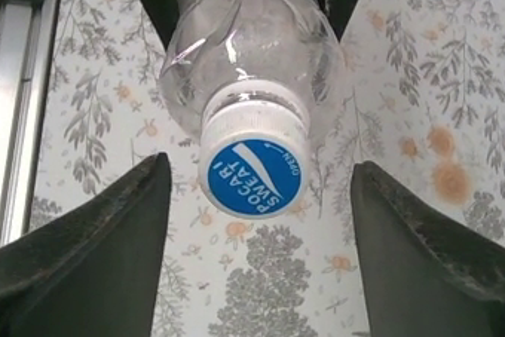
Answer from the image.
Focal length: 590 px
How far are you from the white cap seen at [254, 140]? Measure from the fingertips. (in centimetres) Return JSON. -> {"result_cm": 0.9}
